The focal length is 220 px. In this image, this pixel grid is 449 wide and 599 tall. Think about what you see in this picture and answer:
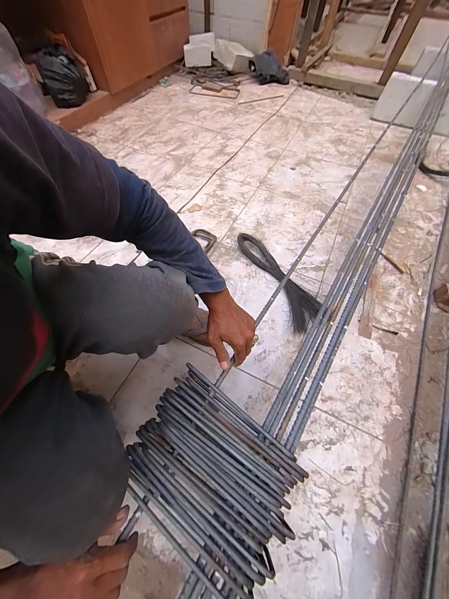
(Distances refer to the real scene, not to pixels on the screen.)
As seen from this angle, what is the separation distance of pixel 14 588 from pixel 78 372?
39.6 centimetres

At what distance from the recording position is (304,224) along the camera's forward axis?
921 mm

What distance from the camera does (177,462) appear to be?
1.124ft

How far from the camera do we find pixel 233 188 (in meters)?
1.033

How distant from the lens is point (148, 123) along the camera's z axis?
138.5 cm

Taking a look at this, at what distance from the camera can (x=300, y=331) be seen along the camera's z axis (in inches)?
26.01

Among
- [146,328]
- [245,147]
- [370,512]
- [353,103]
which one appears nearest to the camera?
[146,328]

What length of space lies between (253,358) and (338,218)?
73.0 cm

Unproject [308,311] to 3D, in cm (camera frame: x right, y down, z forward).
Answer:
(26.9, 3.8, 69.5)

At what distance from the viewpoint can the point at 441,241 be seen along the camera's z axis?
0.882 metres

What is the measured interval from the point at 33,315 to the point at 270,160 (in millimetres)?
1285

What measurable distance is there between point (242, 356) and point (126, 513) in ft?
0.890

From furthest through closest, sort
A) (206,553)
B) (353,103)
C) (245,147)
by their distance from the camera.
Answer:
1. (353,103)
2. (245,147)
3. (206,553)

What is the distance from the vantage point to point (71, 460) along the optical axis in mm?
220

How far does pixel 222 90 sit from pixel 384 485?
7.716ft

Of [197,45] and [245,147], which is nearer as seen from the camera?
[245,147]

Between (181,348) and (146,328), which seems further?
(181,348)

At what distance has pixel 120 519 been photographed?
293 millimetres

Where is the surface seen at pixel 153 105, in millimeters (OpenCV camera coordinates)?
(-493, -1339, 1499)

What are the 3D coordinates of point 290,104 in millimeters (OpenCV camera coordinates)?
(472, -1387, 1547)

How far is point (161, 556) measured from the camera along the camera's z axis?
1.400 feet

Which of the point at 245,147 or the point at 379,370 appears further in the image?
the point at 245,147

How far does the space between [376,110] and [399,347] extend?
164.1 centimetres
